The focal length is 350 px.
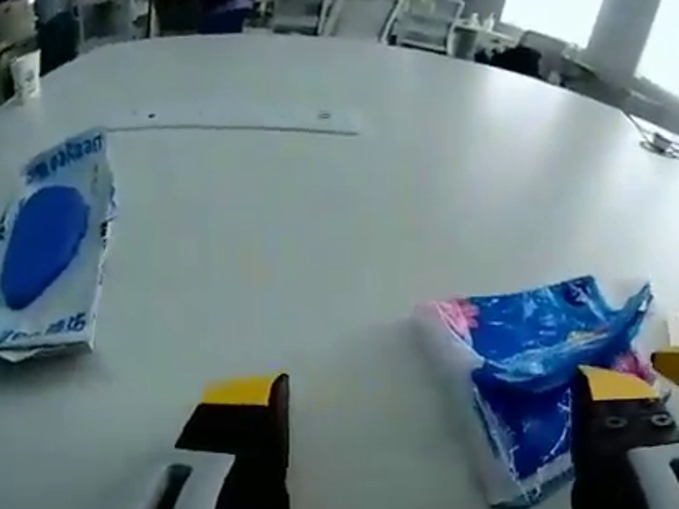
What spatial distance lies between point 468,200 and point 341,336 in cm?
16.4

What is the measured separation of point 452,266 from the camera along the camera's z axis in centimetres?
20.7

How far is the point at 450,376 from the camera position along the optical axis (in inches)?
5.59

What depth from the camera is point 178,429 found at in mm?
123

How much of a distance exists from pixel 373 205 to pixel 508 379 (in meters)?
0.160

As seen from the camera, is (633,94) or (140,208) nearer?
(140,208)

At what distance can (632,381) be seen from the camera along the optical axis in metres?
0.075

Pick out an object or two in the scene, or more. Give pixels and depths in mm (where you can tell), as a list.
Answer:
- blue-and-white bag (45, 247)
- white table (353, 216): 234 mm
- cable (674, 147)
- long white strip (229, 119): 333 mm

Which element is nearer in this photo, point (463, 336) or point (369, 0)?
point (463, 336)

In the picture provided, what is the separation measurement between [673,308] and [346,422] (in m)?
0.267

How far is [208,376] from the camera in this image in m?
0.143

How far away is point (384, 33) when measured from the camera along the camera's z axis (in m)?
1.778

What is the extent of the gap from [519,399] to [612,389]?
4.7 cm

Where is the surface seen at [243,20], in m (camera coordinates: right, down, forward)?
(-0.646, -1.320, 1.658)

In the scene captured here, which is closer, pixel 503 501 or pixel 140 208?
pixel 503 501

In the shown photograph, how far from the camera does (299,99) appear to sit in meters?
0.389

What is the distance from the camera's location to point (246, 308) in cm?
17.3

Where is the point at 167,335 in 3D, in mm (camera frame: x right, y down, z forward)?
(-87, 40, 155)
